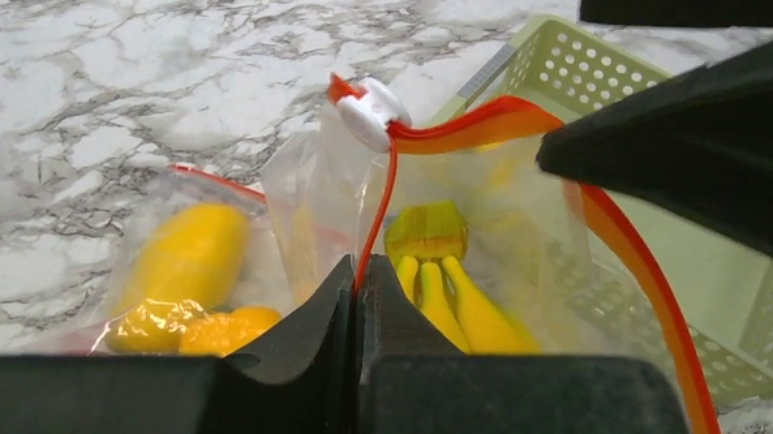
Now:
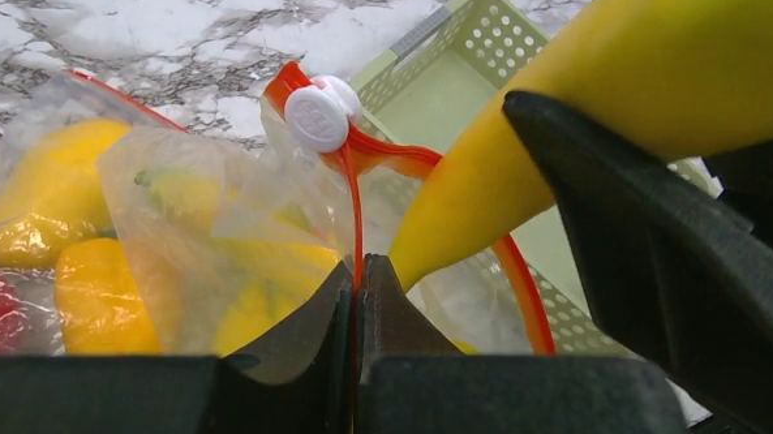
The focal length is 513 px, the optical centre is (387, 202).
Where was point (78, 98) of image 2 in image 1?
[181, 188]
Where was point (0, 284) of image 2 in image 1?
hidden
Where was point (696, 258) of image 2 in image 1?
moved
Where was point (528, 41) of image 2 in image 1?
[605, 61]
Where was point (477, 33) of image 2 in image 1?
[550, 64]
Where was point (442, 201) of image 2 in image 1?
moved
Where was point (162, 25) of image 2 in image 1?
[247, 111]
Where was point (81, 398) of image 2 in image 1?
on the gripper
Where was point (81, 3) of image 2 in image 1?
[179, 104]
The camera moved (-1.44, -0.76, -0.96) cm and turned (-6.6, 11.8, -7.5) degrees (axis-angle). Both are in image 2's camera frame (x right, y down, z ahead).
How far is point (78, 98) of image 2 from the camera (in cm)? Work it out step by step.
In image 1: (181, 188)
Lens distortion: small
Corrected for the turn = (181, 188) rotated by (6.6, -11.8, 7.5) degrees = (50, 85)
Parallax in x = 50 − 78 = -28 px
Pixels from centre = 50 − 387 = -337 px
Depth = (focal length × move right − pixels from centre × move ahead) / parallax = (513 × (-1.44) − (-337) × (-0.96)) / (-28) = (-738.72 − 323.52) / (-28) = -1062.24 / (-28) = 37.9 cm
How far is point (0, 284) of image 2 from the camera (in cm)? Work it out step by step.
In image 1: hidden, so can't triangulate
Estimated depth ≈ 27.1 cm
